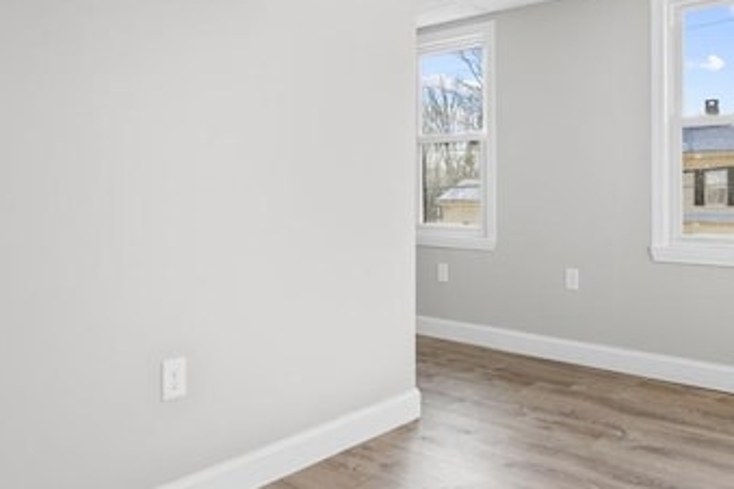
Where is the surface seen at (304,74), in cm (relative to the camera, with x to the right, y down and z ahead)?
(-24, -68, 263)

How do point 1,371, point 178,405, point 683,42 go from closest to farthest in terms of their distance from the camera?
point 1,371 → point 178,405 → point 683,42

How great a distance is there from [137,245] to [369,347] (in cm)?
120

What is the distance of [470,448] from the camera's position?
2.86 meters

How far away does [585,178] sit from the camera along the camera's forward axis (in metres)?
4.03

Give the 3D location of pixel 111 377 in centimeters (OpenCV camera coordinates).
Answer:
(-77, 40, 214)

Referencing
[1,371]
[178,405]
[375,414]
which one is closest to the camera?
[1,371]

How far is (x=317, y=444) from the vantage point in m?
2.75

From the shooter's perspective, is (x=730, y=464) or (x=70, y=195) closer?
(x=70, y=195)

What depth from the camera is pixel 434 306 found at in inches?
194

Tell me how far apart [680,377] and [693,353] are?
155 mm

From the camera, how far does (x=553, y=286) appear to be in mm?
4237

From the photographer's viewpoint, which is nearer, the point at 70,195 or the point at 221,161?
the point at 70,195

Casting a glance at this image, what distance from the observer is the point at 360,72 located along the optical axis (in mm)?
2867

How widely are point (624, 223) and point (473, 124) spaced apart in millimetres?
1342

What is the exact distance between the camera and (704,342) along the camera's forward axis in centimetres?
360

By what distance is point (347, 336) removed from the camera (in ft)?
9.50

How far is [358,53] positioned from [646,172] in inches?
76.5

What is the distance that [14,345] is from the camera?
192 centimetres

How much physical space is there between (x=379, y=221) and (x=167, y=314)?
108 centimetres

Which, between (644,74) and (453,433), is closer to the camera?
(453,433)

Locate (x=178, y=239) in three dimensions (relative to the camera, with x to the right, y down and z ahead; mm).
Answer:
(-616, -25, 2275)

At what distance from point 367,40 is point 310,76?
39 cm
